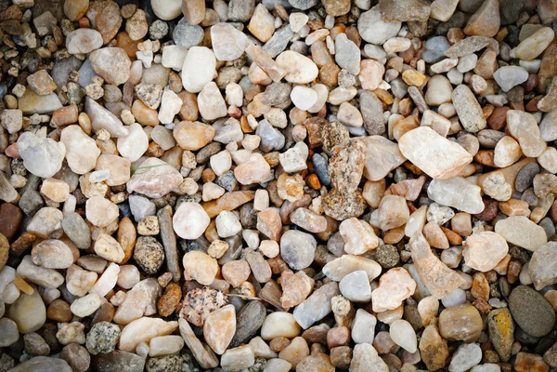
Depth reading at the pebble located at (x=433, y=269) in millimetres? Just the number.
454
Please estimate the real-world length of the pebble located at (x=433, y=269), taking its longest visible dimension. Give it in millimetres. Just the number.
35
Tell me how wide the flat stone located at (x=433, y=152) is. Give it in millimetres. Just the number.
21
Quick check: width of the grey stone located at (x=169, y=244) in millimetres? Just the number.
7
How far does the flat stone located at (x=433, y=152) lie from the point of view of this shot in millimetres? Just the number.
466
